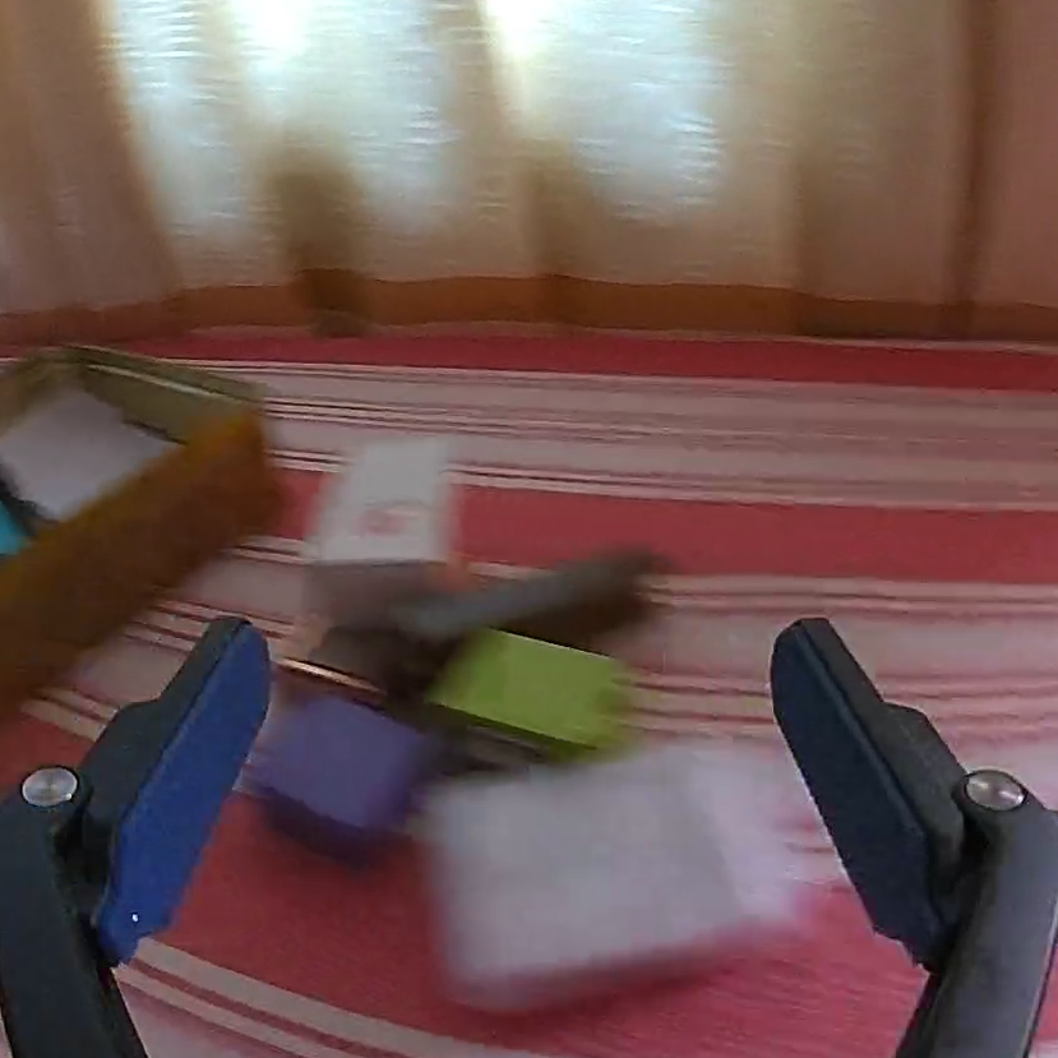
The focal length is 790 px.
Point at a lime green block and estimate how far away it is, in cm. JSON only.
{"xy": [540, 693], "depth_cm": 19.1}
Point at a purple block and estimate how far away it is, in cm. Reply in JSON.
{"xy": [333, 779], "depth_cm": 18.0}
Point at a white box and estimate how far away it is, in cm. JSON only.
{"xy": [377, 549], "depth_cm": 22.8}
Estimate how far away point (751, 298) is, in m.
0.453
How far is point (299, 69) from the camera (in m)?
0.457
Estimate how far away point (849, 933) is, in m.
0.144
